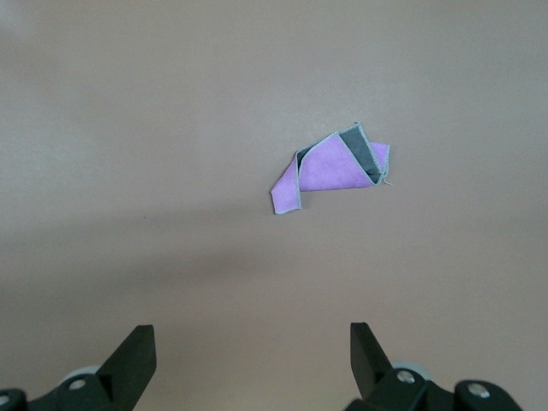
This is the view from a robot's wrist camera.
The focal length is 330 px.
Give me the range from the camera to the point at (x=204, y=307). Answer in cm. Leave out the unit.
62.6

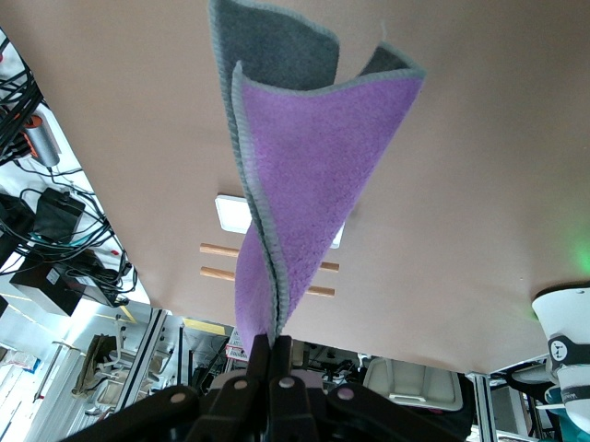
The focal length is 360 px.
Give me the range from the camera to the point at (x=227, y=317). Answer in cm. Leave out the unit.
120.6

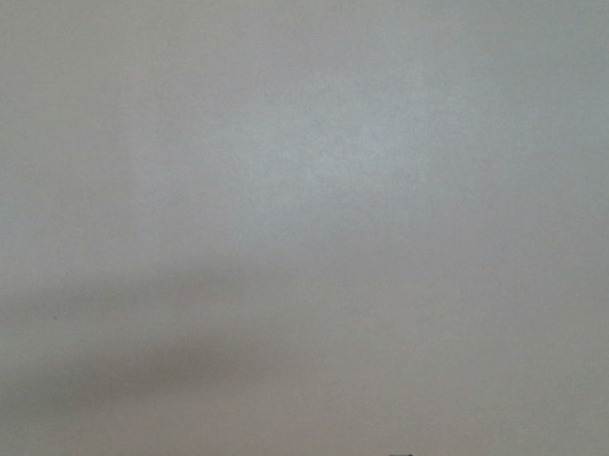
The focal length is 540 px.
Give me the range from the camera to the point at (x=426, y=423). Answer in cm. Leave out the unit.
63.9

